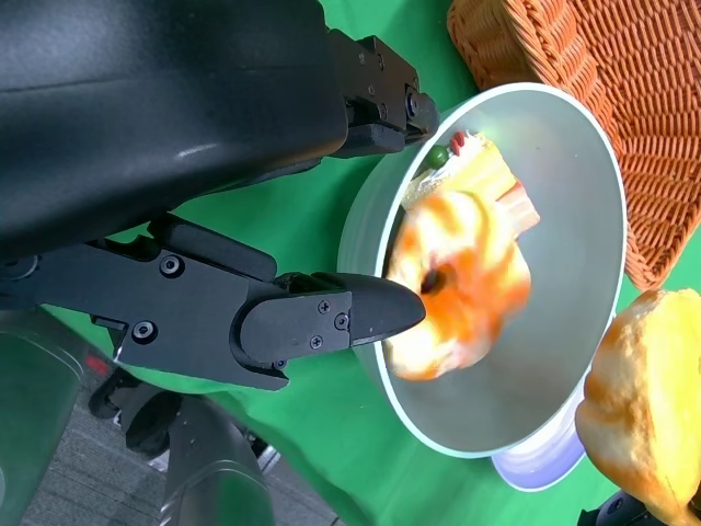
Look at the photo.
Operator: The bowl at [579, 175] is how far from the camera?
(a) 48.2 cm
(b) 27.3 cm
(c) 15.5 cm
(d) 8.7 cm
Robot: (b) 27.3 cm
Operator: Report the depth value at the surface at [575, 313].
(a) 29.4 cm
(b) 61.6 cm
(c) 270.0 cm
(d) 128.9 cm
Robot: (a) 29.4 cm
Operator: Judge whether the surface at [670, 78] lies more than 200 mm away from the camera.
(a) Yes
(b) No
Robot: (a) Yes
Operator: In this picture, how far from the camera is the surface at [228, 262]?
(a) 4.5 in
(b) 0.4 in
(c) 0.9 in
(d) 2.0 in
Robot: (a) 4.5 in
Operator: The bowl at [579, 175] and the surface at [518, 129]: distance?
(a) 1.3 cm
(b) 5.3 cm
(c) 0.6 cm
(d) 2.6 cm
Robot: (b) 5.3 cm
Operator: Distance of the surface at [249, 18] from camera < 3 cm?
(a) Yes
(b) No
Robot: (b) No
